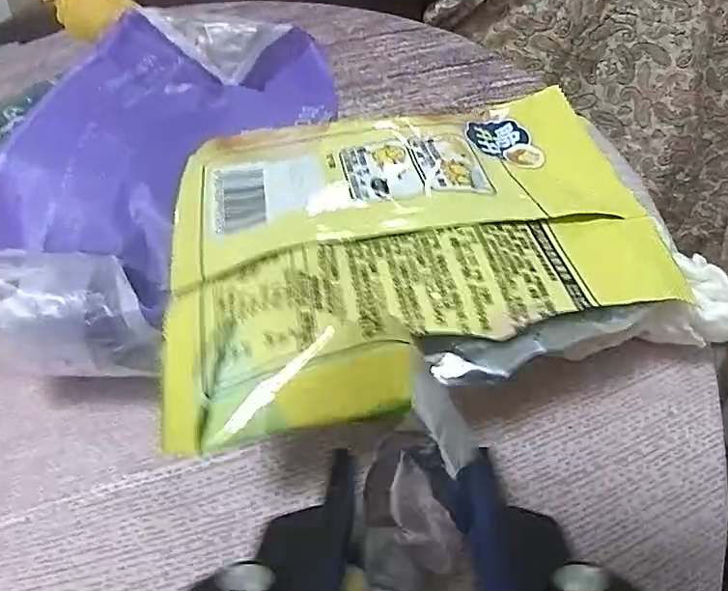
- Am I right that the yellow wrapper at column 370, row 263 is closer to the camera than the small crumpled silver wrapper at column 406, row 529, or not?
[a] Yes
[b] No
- [b]
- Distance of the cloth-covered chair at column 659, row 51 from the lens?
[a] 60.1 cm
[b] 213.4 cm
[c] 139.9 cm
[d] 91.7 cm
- [a]
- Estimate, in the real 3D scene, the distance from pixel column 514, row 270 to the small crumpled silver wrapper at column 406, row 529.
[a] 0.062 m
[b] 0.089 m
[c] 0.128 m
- [a]
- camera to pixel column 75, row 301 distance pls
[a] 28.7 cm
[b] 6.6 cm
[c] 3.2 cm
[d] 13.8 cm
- [d]
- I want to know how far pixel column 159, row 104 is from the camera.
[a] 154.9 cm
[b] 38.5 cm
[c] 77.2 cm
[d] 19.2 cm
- [d]
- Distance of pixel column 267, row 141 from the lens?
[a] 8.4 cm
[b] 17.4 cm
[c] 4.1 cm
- [b]
